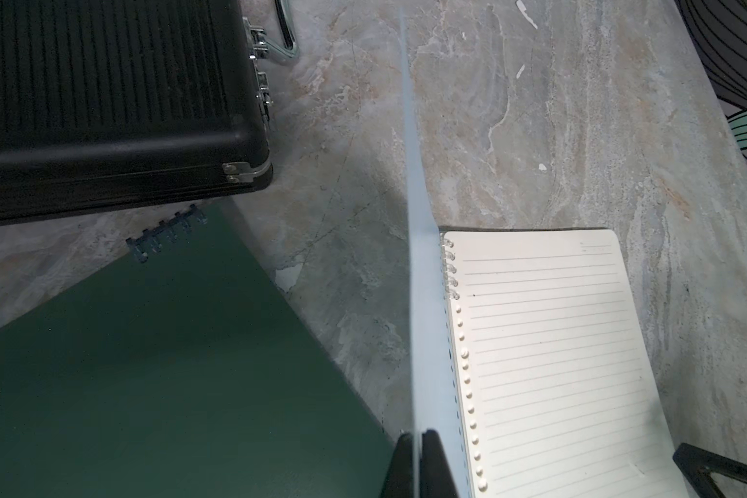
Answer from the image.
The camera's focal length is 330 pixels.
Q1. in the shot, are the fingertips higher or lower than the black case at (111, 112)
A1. In the shot, the fingertips appear lower than the black case at (111, 112).

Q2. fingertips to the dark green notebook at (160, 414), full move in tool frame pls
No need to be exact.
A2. You'd move 15 centimeters to the left, 7 centimeters down and 6 centimeters forward.

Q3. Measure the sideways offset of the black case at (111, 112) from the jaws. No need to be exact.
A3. Just about 15 centimeters to the left.

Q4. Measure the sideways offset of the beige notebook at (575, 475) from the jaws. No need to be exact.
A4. Just about 12 centimeters to the right.

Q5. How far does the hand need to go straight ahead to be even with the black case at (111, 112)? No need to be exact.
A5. I'd say 11 centimeters.

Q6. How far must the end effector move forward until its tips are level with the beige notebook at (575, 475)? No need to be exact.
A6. Around 9 centimeters forward.

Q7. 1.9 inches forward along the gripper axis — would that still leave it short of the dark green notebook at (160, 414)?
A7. Yes

